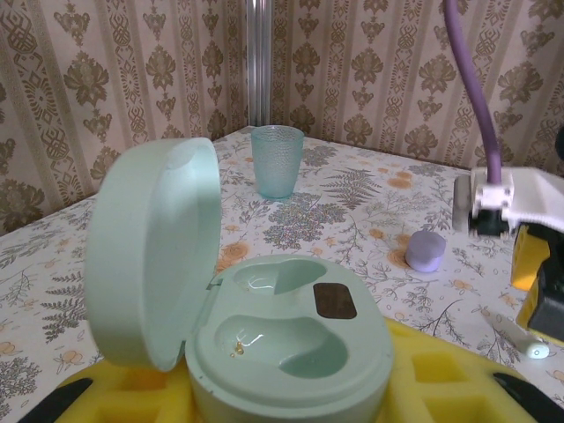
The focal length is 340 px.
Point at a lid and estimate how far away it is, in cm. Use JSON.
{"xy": [150, 213], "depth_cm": 4.8}
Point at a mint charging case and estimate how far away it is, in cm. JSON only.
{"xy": [283, 339], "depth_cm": 6.9}
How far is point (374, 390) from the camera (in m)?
0.054
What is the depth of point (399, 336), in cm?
7.4
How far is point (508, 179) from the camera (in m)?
0.221
